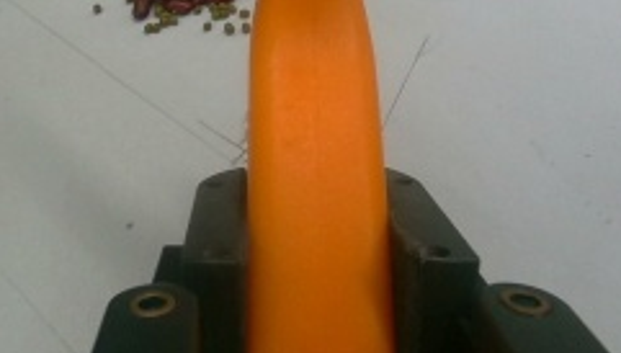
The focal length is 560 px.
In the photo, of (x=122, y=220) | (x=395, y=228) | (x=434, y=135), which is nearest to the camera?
(x=395, y=228)

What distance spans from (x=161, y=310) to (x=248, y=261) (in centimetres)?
1.8

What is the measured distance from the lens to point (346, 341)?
8.0cm

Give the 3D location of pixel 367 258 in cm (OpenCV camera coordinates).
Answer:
(0.8, 1.2, 8.5)

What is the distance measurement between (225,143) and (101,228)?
6.1cm

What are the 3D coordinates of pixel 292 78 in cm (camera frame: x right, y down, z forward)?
(-0.3, -1.6, 9.4)

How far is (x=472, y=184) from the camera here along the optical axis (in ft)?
0.738

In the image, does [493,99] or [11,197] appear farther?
[493,99]

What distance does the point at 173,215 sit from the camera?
0.213m

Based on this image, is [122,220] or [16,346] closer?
[16,346]

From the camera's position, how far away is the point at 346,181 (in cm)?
8.9

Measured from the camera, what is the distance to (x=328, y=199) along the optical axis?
0.087 meters

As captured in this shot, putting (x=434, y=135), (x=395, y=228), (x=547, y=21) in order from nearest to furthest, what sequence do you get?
(x=395, y=228) < (x=434, y=135) < (x=547, y=21)

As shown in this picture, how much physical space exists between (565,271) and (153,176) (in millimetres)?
157

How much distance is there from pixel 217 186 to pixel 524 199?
15.4cm

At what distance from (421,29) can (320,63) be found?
19.5 centimetres

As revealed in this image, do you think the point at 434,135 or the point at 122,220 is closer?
the point at 122,220

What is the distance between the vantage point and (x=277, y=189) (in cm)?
8.8

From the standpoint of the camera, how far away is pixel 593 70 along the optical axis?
263mm

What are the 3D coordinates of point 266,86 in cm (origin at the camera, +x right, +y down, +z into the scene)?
(-0.8, -1.5, 9.4)

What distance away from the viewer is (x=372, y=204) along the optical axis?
8.8cm

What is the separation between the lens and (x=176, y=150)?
23.1cm

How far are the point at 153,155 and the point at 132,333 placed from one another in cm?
17.4
